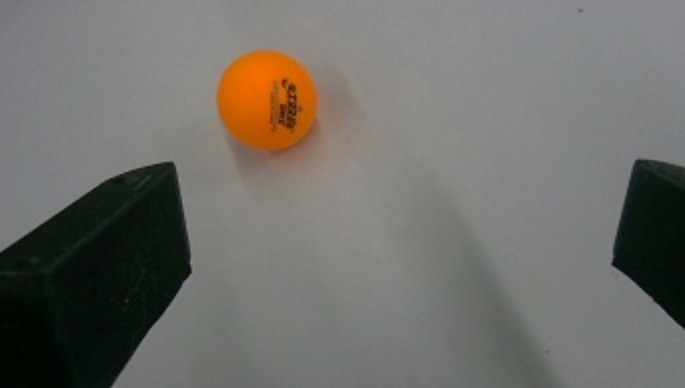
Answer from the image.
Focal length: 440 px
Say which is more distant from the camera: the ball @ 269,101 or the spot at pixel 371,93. The spot at pixel 371,93 sits farther back.
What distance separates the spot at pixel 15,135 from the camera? Somewhere near 22.7 centimeters.
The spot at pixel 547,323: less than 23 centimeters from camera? Yes
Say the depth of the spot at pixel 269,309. 16.9 centimeters from the camera.
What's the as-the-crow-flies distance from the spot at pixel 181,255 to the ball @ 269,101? Roughly 8.7 centimeters.
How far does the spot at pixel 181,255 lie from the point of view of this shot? Roughly 8.8 centimeters from the viewpoint.
